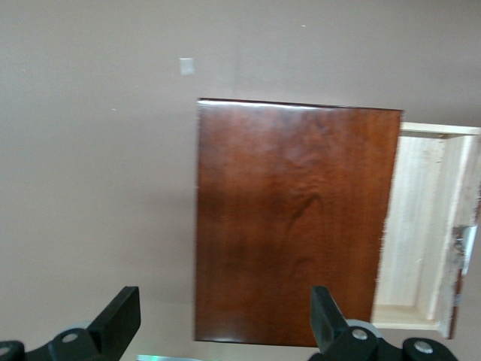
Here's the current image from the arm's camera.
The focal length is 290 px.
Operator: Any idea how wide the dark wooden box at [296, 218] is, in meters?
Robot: 0.25m
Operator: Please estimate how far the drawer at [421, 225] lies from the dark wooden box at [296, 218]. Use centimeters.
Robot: 25cm
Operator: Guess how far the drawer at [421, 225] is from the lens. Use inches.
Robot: 19in
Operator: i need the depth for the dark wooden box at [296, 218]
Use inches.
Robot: 15in
